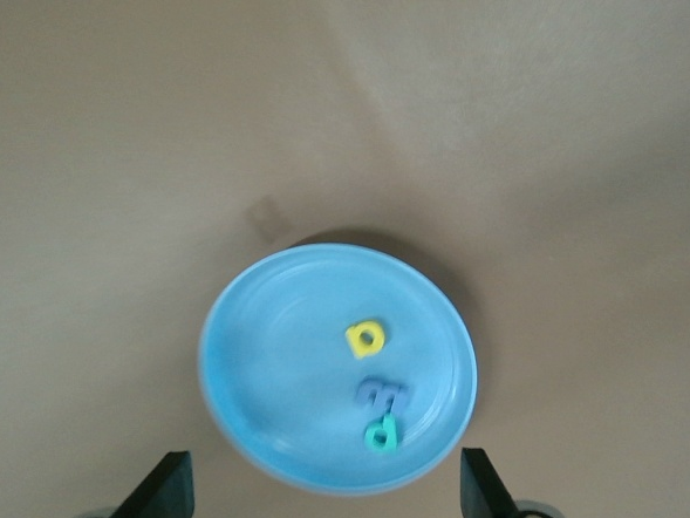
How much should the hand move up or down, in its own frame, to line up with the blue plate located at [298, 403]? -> 4.6 cm down
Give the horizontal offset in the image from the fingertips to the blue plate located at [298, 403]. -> 3.6 cm left
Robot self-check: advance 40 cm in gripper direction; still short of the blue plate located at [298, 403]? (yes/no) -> no
